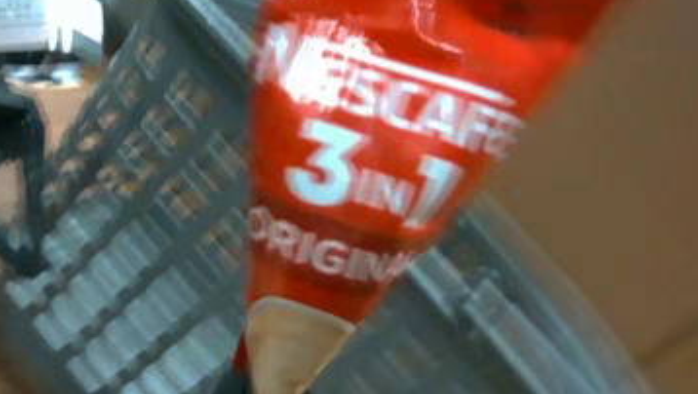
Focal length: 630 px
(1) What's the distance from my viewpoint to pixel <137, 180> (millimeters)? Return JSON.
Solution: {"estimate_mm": 348}
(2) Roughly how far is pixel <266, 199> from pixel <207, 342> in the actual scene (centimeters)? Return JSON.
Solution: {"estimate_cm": 31.6}
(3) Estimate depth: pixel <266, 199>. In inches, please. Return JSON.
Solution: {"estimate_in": 2.7}
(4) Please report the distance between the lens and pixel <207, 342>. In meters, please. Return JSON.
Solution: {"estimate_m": 0.364}
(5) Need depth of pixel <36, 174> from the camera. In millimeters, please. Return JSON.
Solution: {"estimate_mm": 288}
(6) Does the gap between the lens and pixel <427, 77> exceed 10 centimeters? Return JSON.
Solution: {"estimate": false}
